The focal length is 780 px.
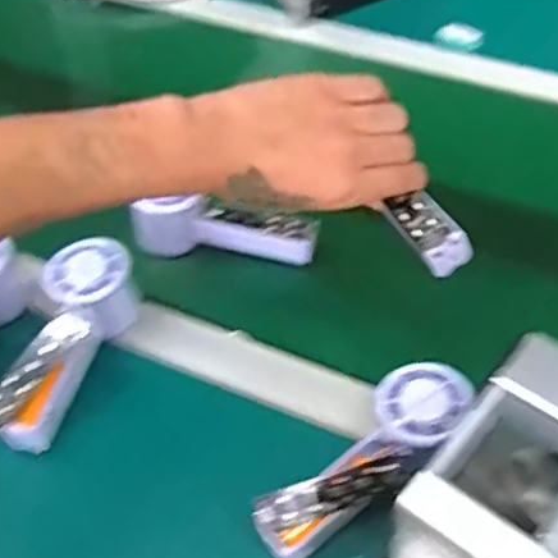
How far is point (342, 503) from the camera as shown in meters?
0.46

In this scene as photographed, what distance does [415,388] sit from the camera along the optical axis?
48.2cm

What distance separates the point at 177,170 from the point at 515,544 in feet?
0.81

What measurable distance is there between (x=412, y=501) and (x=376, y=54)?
0.64m

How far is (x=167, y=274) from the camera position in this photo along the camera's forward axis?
2.168 feet

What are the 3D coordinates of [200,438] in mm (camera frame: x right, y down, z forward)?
(-57, 117, 571)

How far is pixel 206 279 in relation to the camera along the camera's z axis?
2.159ft

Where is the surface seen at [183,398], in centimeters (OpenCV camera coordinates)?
(-6.9, 8.7, 57.0)

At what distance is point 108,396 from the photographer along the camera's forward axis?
0.57m

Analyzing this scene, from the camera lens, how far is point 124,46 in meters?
1.03

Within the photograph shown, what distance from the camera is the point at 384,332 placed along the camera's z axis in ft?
2.11

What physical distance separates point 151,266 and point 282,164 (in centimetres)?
25.1

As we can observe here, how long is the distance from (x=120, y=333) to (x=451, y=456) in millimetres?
306

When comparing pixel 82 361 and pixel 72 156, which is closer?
pixel 72 156

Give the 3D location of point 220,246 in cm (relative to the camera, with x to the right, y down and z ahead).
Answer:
(-4.8, -2.7, 64.7)

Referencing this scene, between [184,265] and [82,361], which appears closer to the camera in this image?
[82,361]

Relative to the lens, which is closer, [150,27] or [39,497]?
[39,497]

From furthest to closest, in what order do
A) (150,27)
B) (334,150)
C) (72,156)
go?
(150,27), (334,150), (72,156)

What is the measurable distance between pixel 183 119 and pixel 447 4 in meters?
0.84

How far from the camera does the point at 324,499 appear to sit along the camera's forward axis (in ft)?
1.50

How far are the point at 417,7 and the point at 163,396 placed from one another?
0.80 meters

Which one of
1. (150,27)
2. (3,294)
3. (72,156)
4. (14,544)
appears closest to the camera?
(72,156)

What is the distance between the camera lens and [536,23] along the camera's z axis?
3.688 ft
